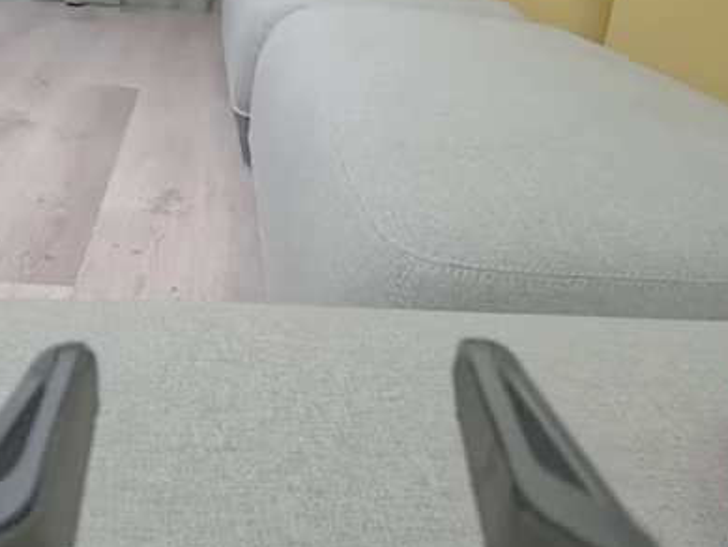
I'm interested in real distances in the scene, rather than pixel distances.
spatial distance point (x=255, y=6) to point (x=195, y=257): 0.65 m
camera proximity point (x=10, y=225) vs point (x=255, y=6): point (x=10, y=225)
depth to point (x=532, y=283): 0.63 m
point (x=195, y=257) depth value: 1.40 m
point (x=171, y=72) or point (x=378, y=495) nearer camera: point (x=378, y=495)
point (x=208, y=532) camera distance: 0.27 m
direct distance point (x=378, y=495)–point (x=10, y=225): 1.26 m
